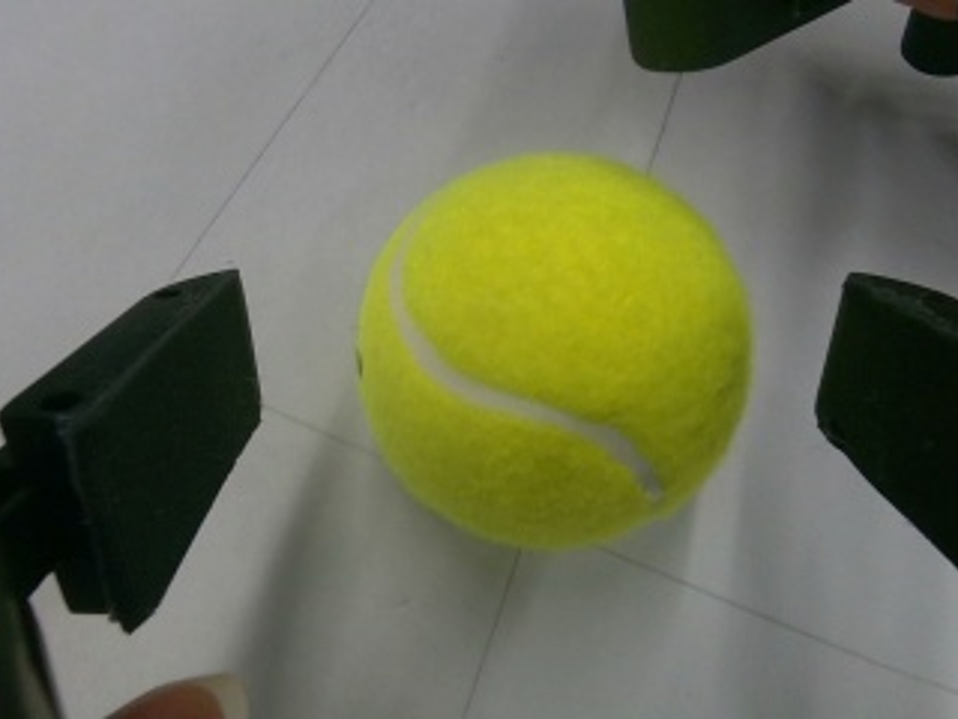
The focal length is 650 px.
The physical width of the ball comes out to 5.9 centimetres.
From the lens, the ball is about 8.5 centimetres away.
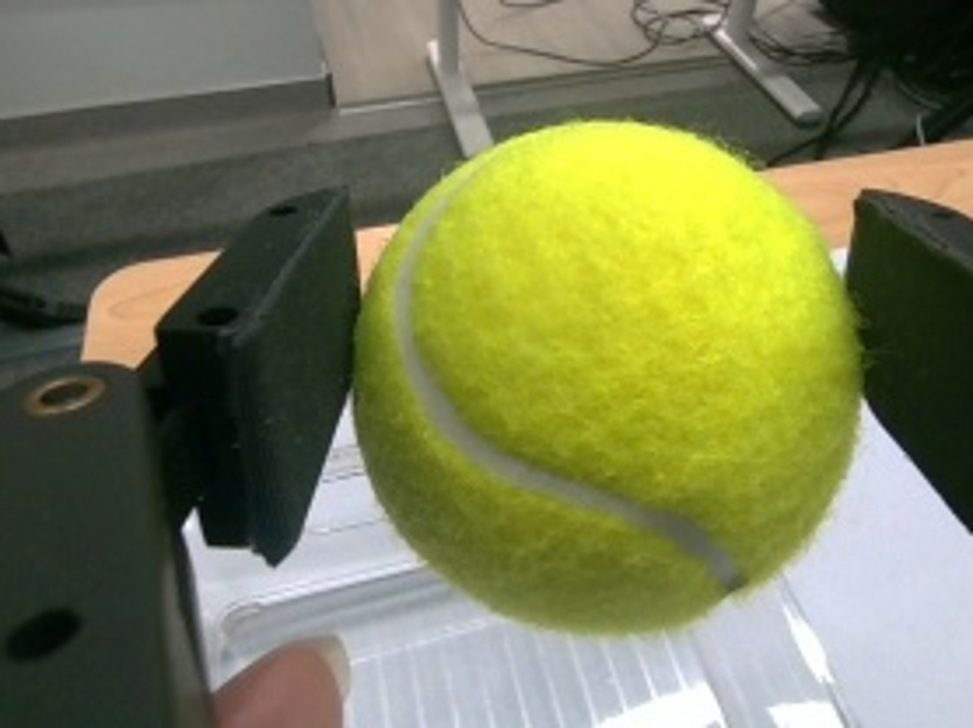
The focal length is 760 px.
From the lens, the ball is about 6.7 centimetres away.
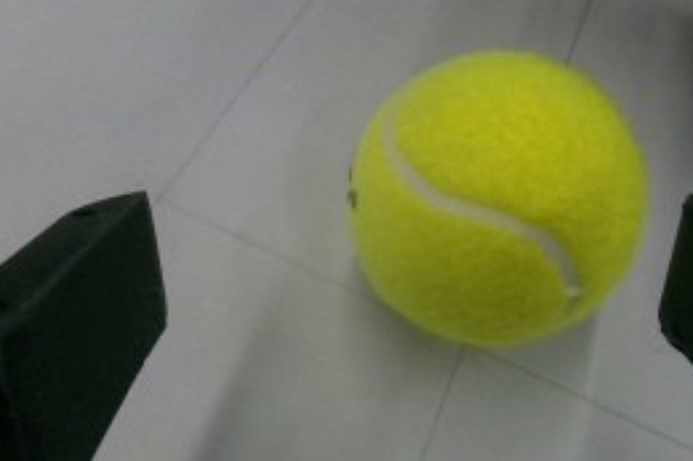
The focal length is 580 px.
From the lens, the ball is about 10.7 centimetres away.
